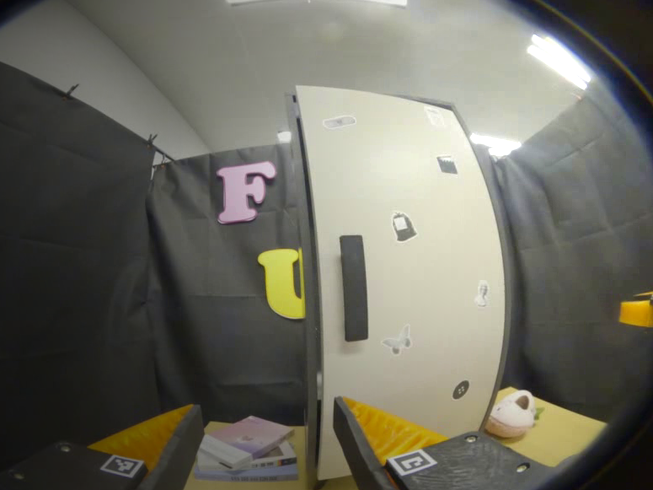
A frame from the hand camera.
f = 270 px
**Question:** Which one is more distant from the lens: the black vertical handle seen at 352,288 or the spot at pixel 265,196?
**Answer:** spot at pixel 265,196

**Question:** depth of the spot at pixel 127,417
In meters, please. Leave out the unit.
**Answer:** 0.61

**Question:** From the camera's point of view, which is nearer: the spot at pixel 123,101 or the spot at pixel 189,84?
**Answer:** spot at pixel 123,101

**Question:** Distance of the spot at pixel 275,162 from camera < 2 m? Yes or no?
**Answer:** Yes.

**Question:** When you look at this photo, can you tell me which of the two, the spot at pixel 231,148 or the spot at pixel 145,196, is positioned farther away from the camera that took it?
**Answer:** spot at pixel 231,148

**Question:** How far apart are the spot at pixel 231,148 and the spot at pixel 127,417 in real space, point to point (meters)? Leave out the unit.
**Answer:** 3.65

